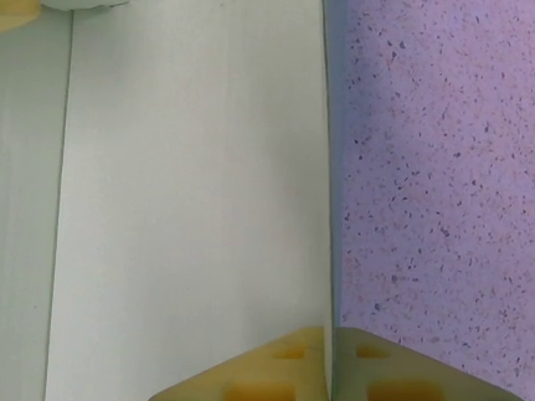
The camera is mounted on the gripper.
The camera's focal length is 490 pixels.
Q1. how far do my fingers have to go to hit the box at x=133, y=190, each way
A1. To get to the box: 0.058 meters to the left, 0.003 meters up and 0.058 meters forward.

